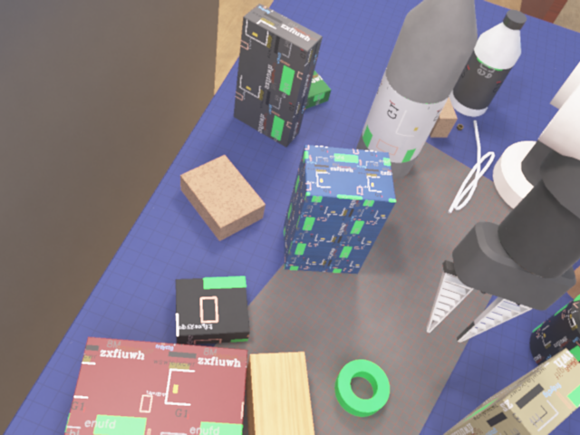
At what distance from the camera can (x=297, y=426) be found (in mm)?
546

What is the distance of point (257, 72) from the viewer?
75.6 centimetres

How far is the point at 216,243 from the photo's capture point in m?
0.724

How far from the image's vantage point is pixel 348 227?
24.99 inches

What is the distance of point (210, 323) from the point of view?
628mm

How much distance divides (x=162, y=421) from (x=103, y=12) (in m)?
0.613

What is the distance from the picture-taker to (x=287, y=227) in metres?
0.709

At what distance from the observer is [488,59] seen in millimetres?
843

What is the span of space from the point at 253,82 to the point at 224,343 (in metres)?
0.356

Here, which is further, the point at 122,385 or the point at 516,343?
the point at 516,343

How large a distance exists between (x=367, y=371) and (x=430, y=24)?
39.5cm

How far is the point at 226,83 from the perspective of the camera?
2.911ft

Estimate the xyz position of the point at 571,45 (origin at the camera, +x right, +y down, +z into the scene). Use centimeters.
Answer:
(54.3, -33.1, 108.7)

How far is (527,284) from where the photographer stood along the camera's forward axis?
0.455m

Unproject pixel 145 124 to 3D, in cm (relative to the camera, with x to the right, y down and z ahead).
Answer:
(-30.2, -19.4, 117.4)

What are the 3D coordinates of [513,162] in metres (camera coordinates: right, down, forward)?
(0.331, -0.081, 0.834)

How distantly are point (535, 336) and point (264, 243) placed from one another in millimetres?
358

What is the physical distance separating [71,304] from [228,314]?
2.049 ft

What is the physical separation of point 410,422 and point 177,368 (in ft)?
0.880
